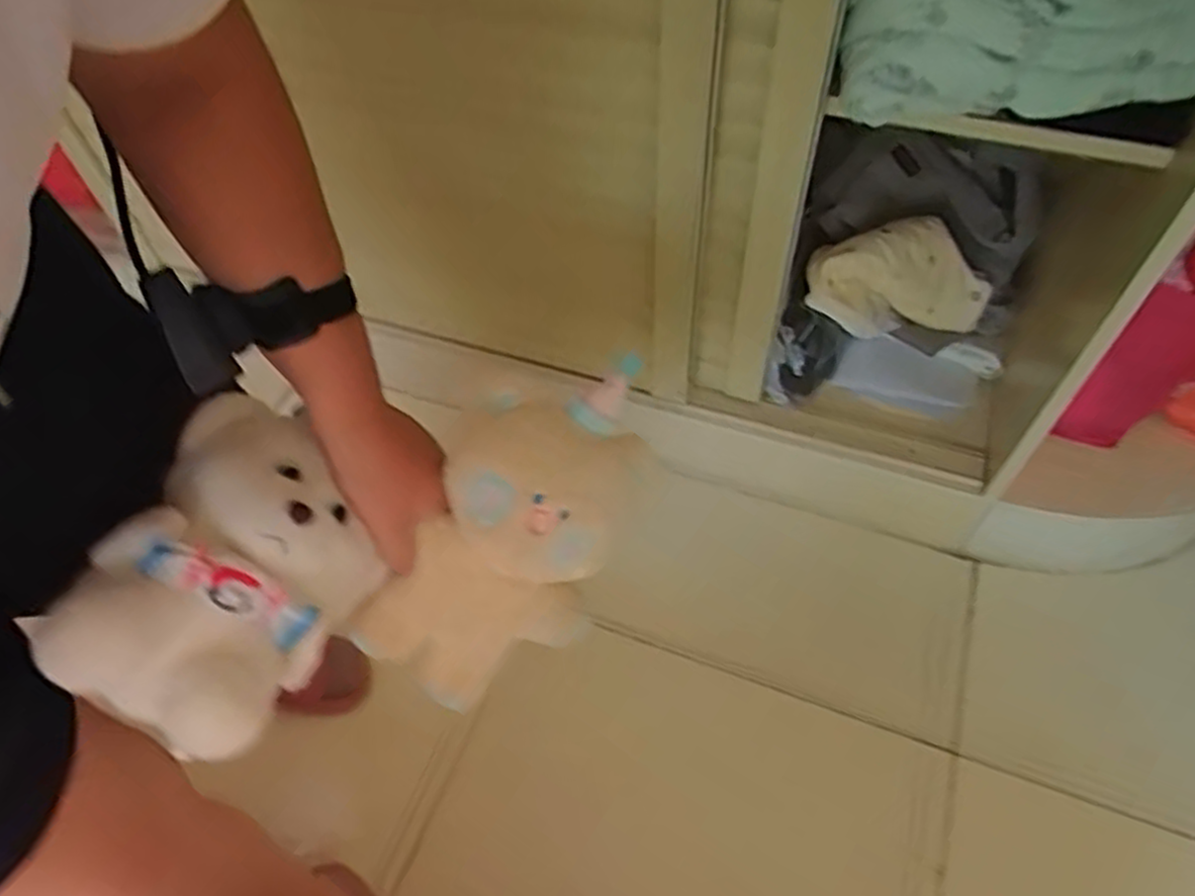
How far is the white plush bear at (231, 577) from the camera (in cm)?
45.9
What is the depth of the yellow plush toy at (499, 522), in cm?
53.3
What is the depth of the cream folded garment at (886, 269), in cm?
104.0
